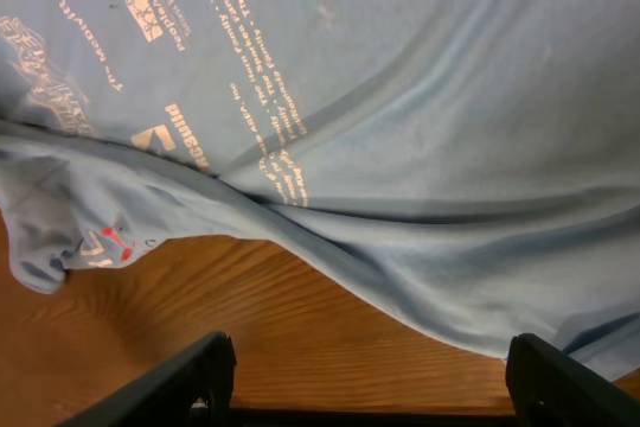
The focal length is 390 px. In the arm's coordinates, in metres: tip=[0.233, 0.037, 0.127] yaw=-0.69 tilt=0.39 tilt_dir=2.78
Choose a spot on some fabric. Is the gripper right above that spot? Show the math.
Fabric: at (485, 152)
Going straight down, the gripper lands at: (465, 151)
Offset right in the picture: about 0.011 m
Offset up in the picture: about 0.001 m
Picture right, in the arm's axes = (cos(yaw), sin(yaw)) = (cos(-0.69), sin(-0.69)) = (0.771, -0.637)
Picture up, in the arm's axes = (-sin(yaw), cos(yaw)) = (0.637, 0.771)
Move = offset right * picture right + offset up * picture up = 0.011 * (0.771, -0.637) + 0.001 * (0.637, 0.771) = (0.009, -0.006) m
Target = tip + move = (0.233, 0.037) + (0.009, -0.006) = (0.242, 0.031) m
Distance to move = sqrt(0.009^2 + (-0.006)^2) = 0.011 m
Lined up (within 0.02 m)? 0.011 < 0.02, so yes
